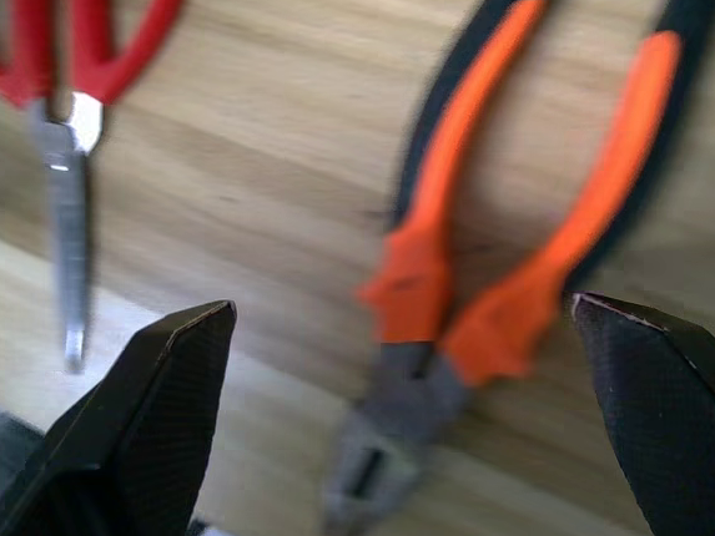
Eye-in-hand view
the surface at (331,221) range from camera (inches) = 6
the surface at (655,459) range from camera (inches) = 3
the surface at (330,348) range from camera (inches) = 6
the surface at (41,418) range from camera (inches) = 7
the surface at (281,131) range from camera (inches) = 6
the surface at (508,470) range from camera (inches) = 5
sensor-to-surface at (326,148) distance (inches) = 6
